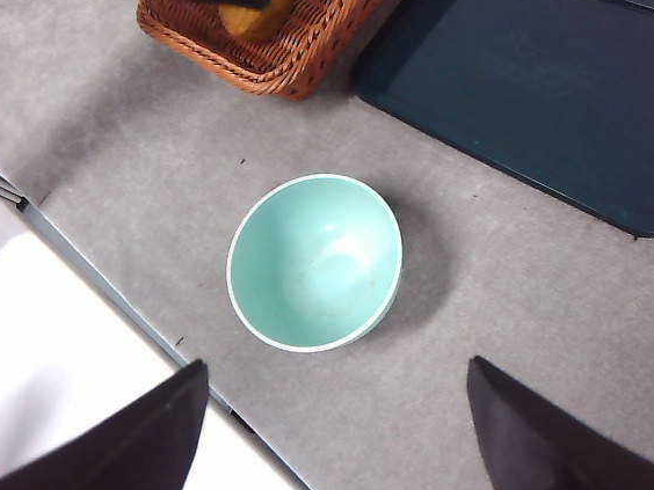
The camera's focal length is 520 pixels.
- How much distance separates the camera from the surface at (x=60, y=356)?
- 43.8 cm
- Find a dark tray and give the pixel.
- (x=536, y=85)
